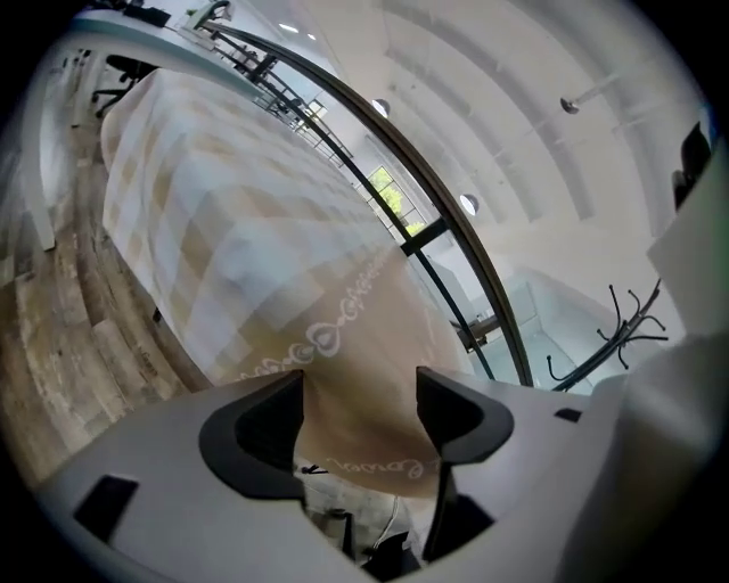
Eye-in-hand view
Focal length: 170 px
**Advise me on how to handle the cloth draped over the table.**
Pinch it gently by a loose edge and lift slowly so that it doesn't snag or drag anything along.

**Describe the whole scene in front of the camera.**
A table draped in a pale checked cloth with white lettering near its edge stands on a wood-look floor, beside a long dark railing. Beyond it are a white ribbed ceiling, a window with greenery outside and a dark coat rack with curved hooks. The gripper's grey body and black jaws fill the bottom of the view.

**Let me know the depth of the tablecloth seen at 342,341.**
Around 9.1 centimeters

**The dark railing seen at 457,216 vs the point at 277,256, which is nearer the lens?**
The point at 277,256

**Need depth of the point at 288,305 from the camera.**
Around 8.2 centimeters

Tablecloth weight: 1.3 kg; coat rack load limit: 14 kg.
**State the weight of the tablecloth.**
1.3 kg

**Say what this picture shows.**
It shows a wide-angle wrist-camera view of a cloth-covered table next to a dark railing in a bright indoor space.

